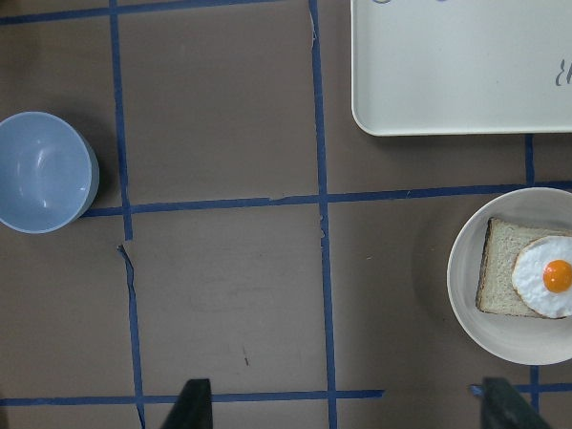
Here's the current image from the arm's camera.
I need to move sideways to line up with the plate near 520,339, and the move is 23.5 cm right.
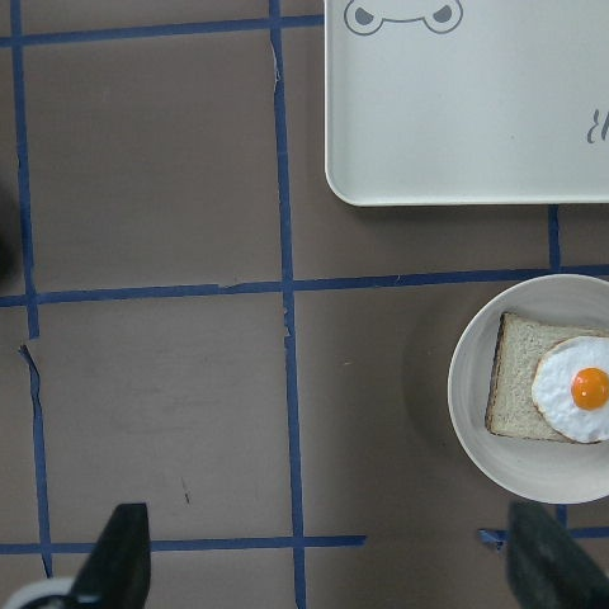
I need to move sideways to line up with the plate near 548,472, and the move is 23.0 cm right.
